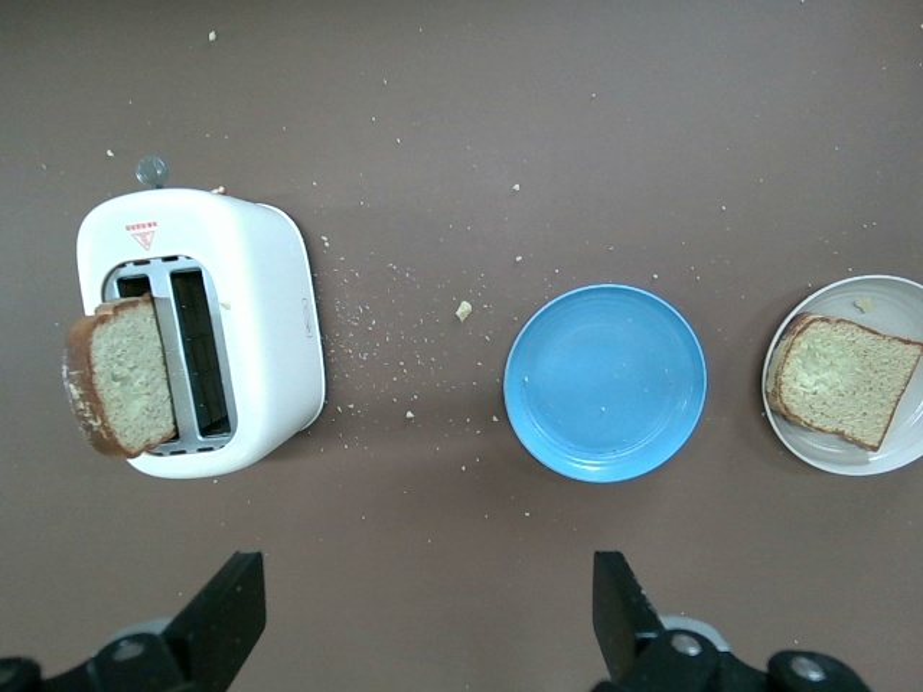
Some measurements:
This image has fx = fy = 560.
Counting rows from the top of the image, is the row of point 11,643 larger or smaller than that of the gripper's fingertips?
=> The row number is larger for point 11,643.
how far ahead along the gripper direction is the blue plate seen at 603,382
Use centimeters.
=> Around 40.1cm forward.
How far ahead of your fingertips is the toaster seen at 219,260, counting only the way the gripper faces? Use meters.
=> That'd be 0.252m.
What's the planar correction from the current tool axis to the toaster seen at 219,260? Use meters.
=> To center the toaster seen at 219,260 on the tool axis, the gripper moves 0.170m left and 0.108m up.
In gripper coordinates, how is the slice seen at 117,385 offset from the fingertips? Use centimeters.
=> In the tool frame, the offset from the fingertips to the slice seen at 117,385 is 22.3cm left, 2.2cm up and 20.9cm forward.
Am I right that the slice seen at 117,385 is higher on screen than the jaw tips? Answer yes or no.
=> Yes.
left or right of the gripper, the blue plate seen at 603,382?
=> I'd say right.
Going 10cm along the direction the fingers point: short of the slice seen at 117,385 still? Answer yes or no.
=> Yes
